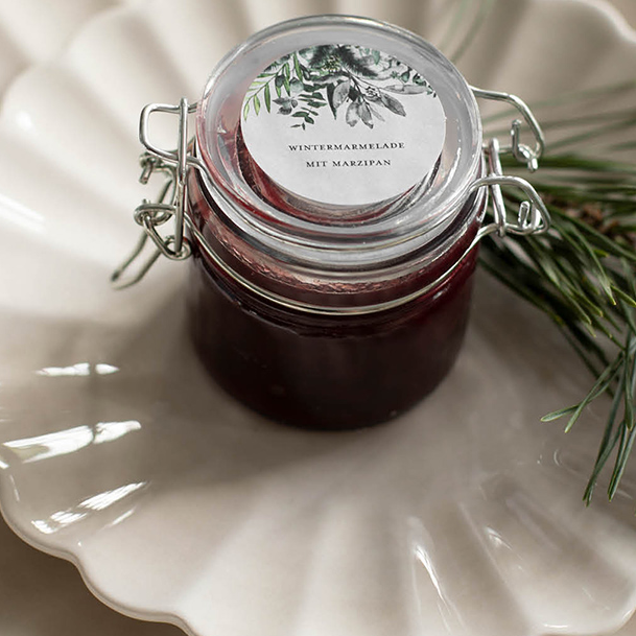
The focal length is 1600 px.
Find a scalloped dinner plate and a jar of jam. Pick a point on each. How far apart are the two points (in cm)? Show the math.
Scalloped dinner plate: at (235, 476), depth ≈ 35.8 cm
Jar of jam: at (330, 216), depth ≈ 32.7 cm
Gap across the image ≈ 6.1 cm
Depth gap = 35.8 - 32.7 = 3.1 cm
Distance = √(gap across the image² + depth gap²) = √(6.1² + 3.1²) = 6.8 cm
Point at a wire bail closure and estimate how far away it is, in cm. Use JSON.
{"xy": [190, 161], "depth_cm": 34.4}
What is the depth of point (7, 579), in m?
0.350
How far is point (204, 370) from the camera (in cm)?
37.5
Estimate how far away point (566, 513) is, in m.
0.349
